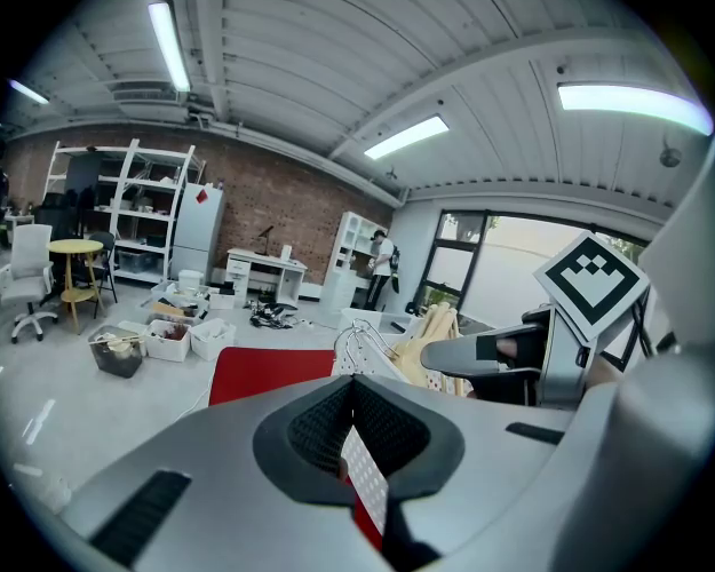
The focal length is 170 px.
* **far object the spot at column 505, row 275 vs the spot at column 291, row 140:** the spot at column 291, row 140
* **estimated depth of the spot at column 299, row 199:** 2.98 m
* **depth gap the spot at column 366, row 176 vs the spot at column 495, row 315:** 1.15 m
* **the spot at column 449, row 171 depth value:** 2.40 m
* **the spot at column 395, row 149 depth estimate:** 1.88 m
* **the spot at column 291, row 140–the spot at column 299, row 199 distance:** 1.22 m
